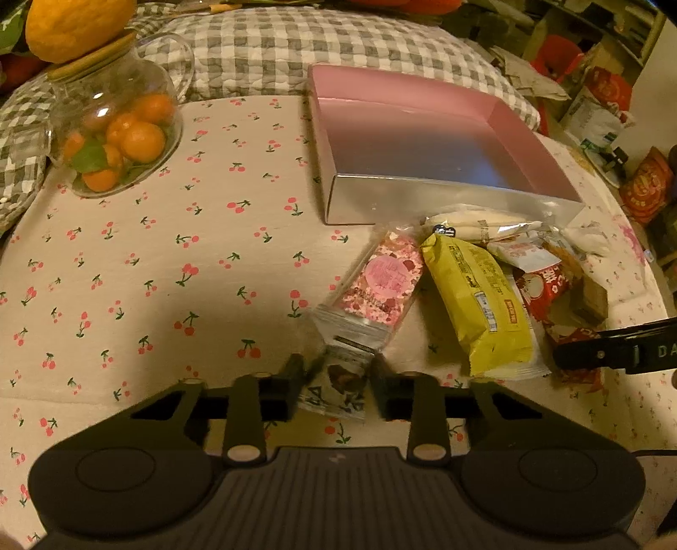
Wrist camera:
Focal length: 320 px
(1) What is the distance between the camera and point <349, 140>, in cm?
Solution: It's roughly 28 cm from the lens.
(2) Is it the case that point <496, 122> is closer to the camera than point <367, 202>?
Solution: no
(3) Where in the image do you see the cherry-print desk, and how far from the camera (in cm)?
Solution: <169, 270>, 19 cm
